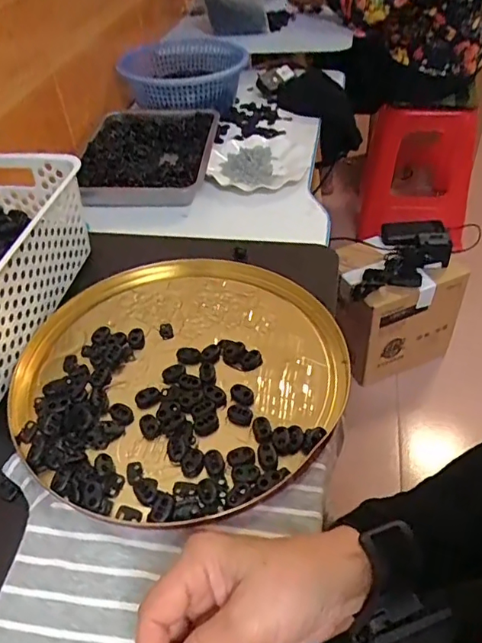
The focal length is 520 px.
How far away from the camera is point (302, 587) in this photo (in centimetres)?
27.0

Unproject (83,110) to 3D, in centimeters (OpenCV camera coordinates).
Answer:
(-32.6, -43.8, 107.5)

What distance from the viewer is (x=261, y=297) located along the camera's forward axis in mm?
547

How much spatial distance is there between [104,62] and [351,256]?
726mm

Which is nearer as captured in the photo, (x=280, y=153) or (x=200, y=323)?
(x=200, y=323)

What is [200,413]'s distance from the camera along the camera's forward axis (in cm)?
43.5

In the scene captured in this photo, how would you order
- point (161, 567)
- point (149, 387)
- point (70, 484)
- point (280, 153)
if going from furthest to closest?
point (280, 153)
point (149, 387)
point (70, 484)
point (161, 567)

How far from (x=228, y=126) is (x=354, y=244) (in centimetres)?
43.8

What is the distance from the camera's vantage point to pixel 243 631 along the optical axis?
0.845 feet

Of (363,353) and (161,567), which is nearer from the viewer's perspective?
(161,567)

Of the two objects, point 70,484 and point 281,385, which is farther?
point 281,385

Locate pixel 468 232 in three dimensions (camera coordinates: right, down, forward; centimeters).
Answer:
(59.8, -23.4, 136.4)

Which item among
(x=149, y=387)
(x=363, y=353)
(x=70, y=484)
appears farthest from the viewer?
(x=363, y=353)

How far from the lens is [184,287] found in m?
0.562

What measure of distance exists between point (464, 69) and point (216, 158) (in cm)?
98.8

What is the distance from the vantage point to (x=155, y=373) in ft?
1.557

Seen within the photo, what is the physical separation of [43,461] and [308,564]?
23.6cm

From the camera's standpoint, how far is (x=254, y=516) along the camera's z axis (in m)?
0.377

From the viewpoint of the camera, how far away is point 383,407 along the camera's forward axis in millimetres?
1462

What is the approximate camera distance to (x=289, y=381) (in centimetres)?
46.1

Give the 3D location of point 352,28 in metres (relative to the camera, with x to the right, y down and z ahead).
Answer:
(0.296, -0.775, 1.374)

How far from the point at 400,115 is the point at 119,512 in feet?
5.199

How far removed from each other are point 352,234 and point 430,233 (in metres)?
0.879
